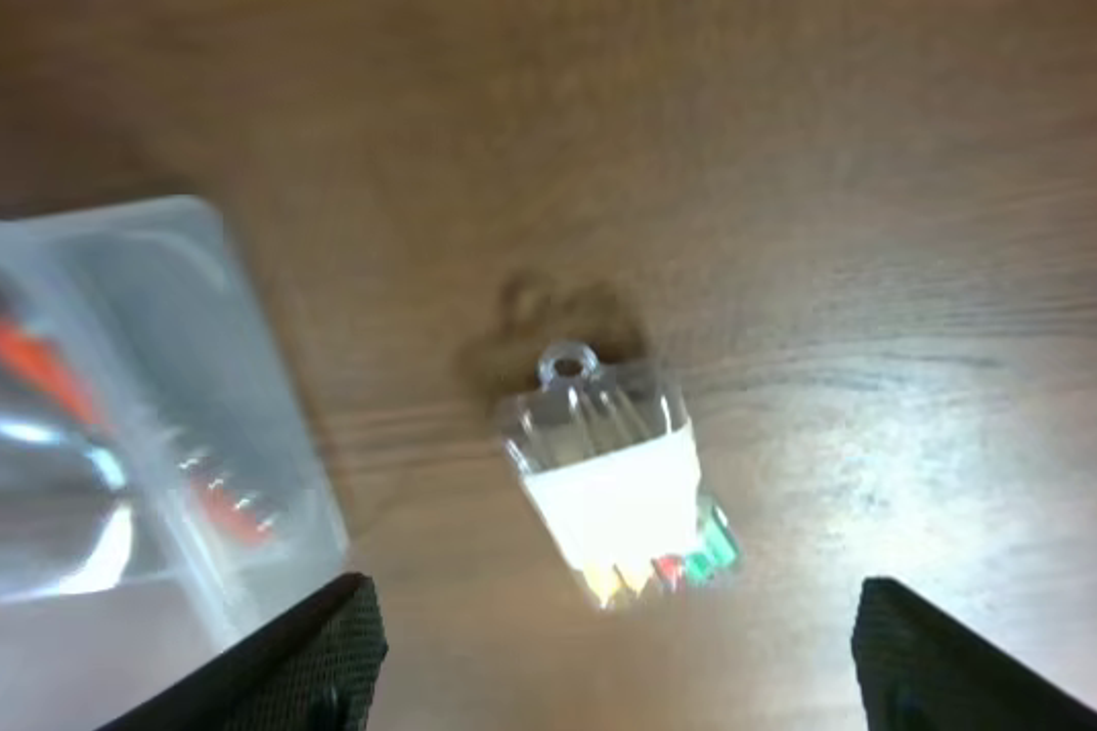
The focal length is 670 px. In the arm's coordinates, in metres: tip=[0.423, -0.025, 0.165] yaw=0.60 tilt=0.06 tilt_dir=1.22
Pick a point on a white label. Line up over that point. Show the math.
White label: at (612, 500)
Spot straight below the gripper: (590, 286)
Error right in the image ≈ 0.007 m
Error up in the image ≈ -0.073 m
Image right, in the arm's axes = (cos(yaw), sin(yaw)) = (cos(0.60), sin(0.60)) = (0.825, 0.565)
Image up, in the arm's axes = (-sin(yaw), cos(yaw)) = (-0.565, 0.825)
Move = error right × image right + error up × image up = 0.007 × (0.825, 0.565) + (-0.073) × (-0.565, 0.825) = (0.047, -0.056) m
Goal = tip + move = (0.423, -0.025) + (0.047, -0.056) = (0.470, -0.081) m
Distance to move = √(0.047² + (-0.056)²) = 0.073 m
Already lined up (within 0.02 m)? 0.073 ≥ 0.02, so no
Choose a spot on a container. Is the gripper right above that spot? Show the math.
Container: at (154, 533)
Spot straight below the gripper: (590, 286)
Error right in the image ≈ -0.192 m
Error up in the image ≈ -0.109 m
Image right, in the arm's axes = (cos(yaw), sin(yaw)) = (cos(0.60), sin(0.60)) = (0.825, 0.565)
Image up, in the arm's axes = (-sin(yaw), cos(yaw)) = (-0.565, 0.825)
Move = error right × image right + error up × image up = -0.192 × (0.825, 0.565) + (-0.109) × (-0.565, 0.825) = (-0.097, -0.198) m
Goal = tip + move = (0.423, -0.025) + (-0.097, -0.198) = (0.326, -0.223) m
Distance to move = √((-0.097)² + (-0.198)²) = 0.220 m
Lined up (within 0.02 m)? 0.220 ≥ 0.02, so no
